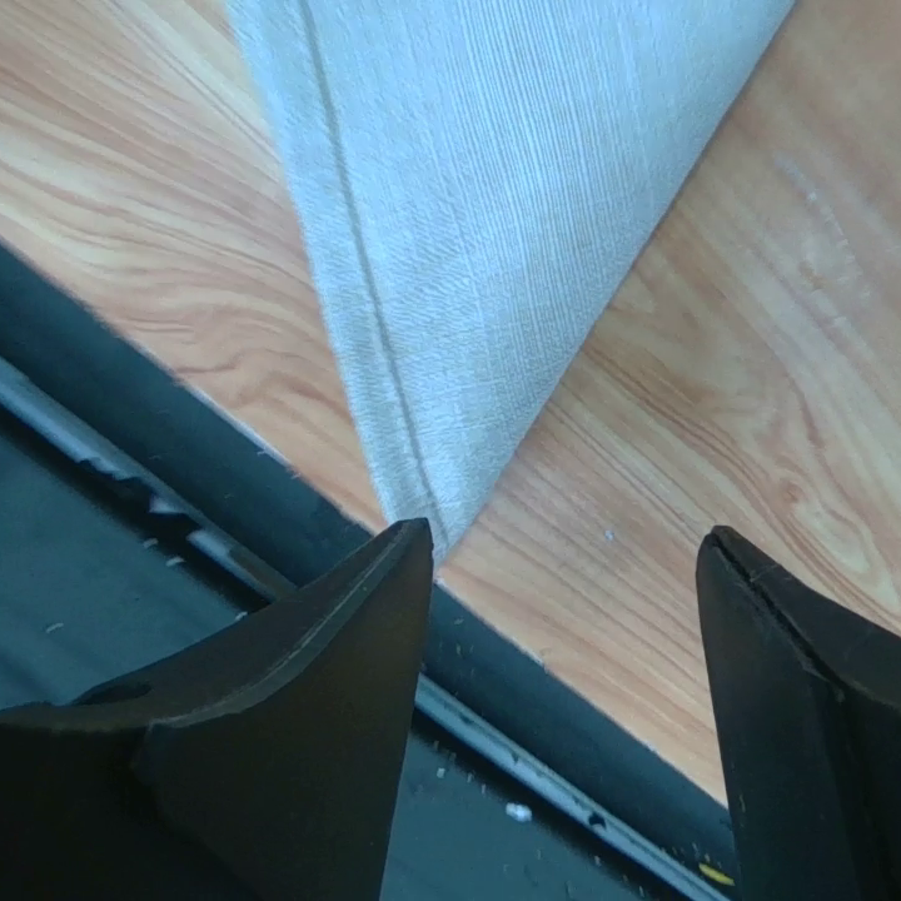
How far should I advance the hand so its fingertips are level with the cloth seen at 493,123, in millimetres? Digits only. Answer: 58
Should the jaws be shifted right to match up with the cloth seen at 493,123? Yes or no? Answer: No.
